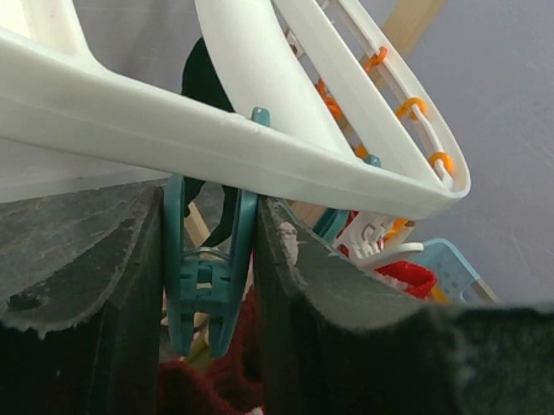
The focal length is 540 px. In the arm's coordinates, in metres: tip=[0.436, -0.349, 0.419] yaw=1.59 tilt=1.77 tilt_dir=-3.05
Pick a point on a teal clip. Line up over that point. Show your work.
Teal clip: at (205, 283)
Spot straight below the gripper: (209, 196)
Gap right in the picture ≈ 0.002 m
Gap up in the picture ≈ -0.025 m
Picture right, in the arm's axes = (cos(yaw), sin(yaw)) = (cos(1.59), sin(1.59)) = (-0.019, 1.000)
Picture up, in the arm's axes = (-sin(yaw), cos(yaw)) = (-1.000, -0.019)
Move = gap right × picture right + gap up × picture up = 0.002 × (-0.019, 1.000) + (-0.025) × (-1.000, -0.019) = (0.025, 0.002) m
Target = tip + move = (0.436, -0.349) + (0.025, 0.002) = (0.461, -0.347) m
Length of the move = √(0.025² + 0.002²) = 0.025 m
Already lined up (within 0.02 m)? 0.025 ≥ 0.02, so no
